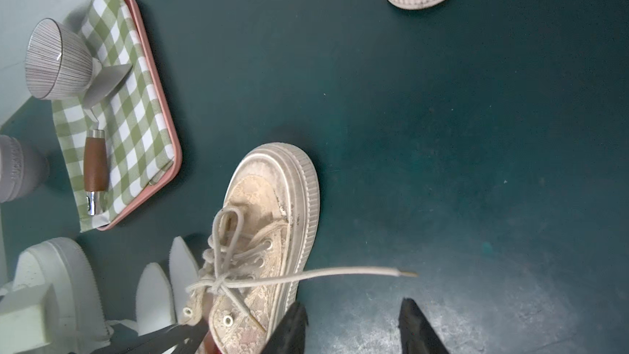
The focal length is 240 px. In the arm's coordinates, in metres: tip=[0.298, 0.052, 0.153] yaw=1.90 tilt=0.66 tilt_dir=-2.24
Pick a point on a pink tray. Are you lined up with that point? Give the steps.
Pink tray: pixel (176, 153)
Spot straight below the gripper: (405, 248)
Gap right in the image ~ -0.303 m
Gap up in the image ~ 0.098 m
Image right, in the arm's axes = (cos(yaw), sin(yaw)) = (cos(1.90), sin(1.90)) = (-0.323, 0.946)
Image up, in the arm's axes = (-sin(yaw), cos(yaw)) = (-0.946, -0.323)
Move = gap right * image right + gap up * image up = -0.303 * (-0.323, 0.946) + 0.098 * (-0.946, -0.323) = (0.005, -0.318) m
New position = tip + move = (0.298, 0.052) + (0.005, -0.318) = (0.303, -0.266) m
Length of the move = sqrt(0.005**2 + (-0.318)**2) = 0.318 m
Lined up (within 0.02 m)? 0.318 >= 0.02, so no
